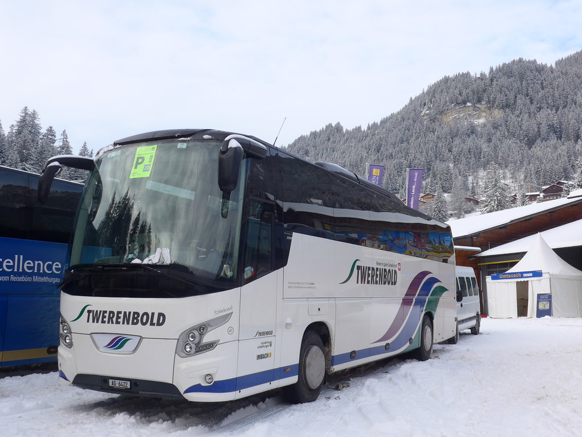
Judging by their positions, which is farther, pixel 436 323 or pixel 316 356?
pixel 436 323

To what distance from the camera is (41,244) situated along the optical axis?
29.6 ft

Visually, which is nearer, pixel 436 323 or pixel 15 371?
pixel 15 371

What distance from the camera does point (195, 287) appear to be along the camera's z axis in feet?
18.3

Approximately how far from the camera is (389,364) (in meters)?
11.5

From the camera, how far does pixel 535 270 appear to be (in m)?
32.0

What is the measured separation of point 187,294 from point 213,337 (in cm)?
55

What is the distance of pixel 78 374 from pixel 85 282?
1.08m

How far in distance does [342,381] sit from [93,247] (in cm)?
534

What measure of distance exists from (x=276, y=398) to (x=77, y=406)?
9.04ft

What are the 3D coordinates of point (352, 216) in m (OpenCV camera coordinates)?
(1.09, -0.04, 9.15)

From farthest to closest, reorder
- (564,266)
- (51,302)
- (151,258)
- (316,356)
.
(564,266) > (51,302) > (316,356) > (151,258)

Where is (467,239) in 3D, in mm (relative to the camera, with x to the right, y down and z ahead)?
(13841, 1661, 41358)

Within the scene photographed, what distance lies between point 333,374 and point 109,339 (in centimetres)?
556

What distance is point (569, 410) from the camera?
22.4ft

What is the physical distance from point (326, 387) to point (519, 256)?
111ft

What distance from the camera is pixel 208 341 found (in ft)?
18.5

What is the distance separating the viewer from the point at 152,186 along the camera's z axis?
19.9 ft

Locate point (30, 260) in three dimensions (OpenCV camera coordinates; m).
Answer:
(-4.48, 0.73, 8.77)

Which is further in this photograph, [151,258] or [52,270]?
[52,270]

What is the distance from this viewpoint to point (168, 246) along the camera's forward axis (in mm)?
5685

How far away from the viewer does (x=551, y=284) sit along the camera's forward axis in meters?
31.3

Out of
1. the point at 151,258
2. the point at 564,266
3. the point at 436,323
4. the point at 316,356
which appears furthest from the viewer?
the point at 564,266
